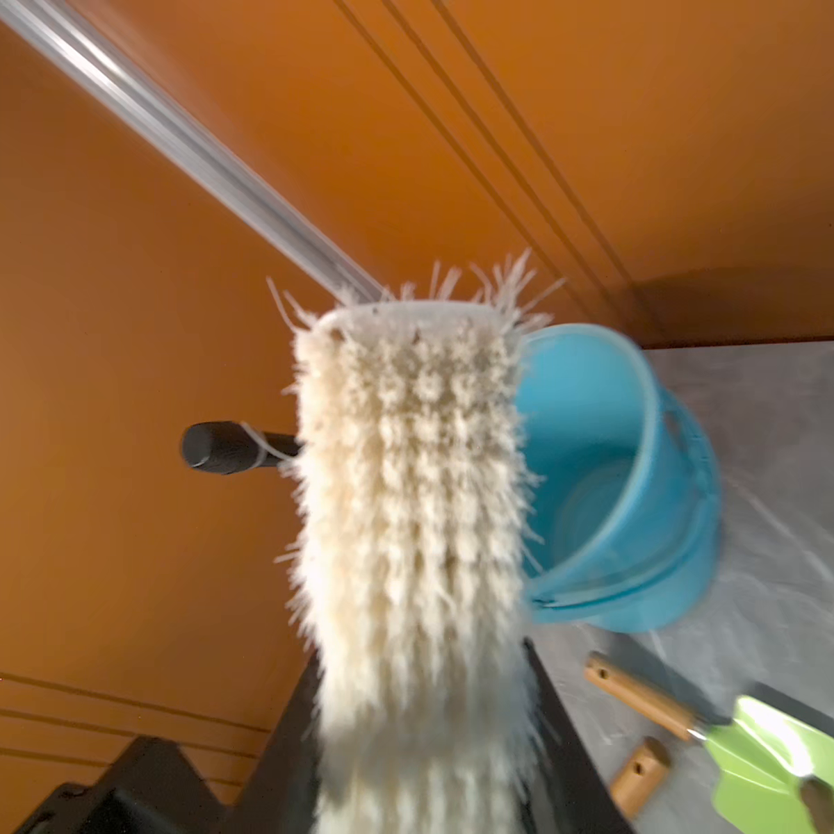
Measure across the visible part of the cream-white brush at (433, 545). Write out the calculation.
Physical span ≈ 3.8 cm
Edge pixels: (300, 544), (523, 547)
Span in the image = √((523 − 300)² + (547 − 544)²) = 223 px
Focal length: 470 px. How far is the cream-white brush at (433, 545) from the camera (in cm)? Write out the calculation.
Distance from the camera = focal length × physical span / span in the image = 470 × 3.8 / 223 = 8.0 cm
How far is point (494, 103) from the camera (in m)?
0.38
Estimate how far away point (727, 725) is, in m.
0.32
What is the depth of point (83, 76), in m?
0.55
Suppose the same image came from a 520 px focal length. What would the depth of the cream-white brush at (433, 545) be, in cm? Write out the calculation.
Distance from the camera = focal length × physical span / span in the image = 520 × 3.8 / 223 = 8.9 cm
